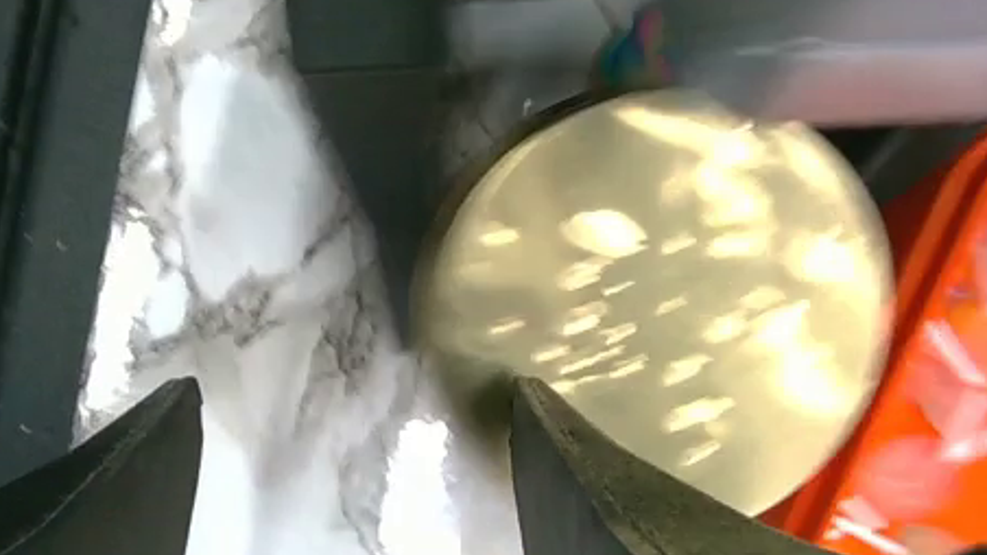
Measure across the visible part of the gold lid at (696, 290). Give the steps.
Actual size ≈ 8.2 cm
Endpoints: (458, 203), (881, 358)
Size in pixels = √((881 − 458)² + (358 − 203)²) = 451 px
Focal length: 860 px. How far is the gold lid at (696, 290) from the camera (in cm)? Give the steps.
Distance from the camera = focal length × actual size ÷ size in pixels = 860 × 8.2 ÷ 451 = 15.6 cm
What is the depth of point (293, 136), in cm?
20.8
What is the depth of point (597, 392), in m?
0.15
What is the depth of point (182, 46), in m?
0.20
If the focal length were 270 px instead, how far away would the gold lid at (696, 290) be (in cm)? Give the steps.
Distance from the camera = focal length × actual size ÷ size in pixels = 270 × 8.2 ÷ 451 = 4.9 cm
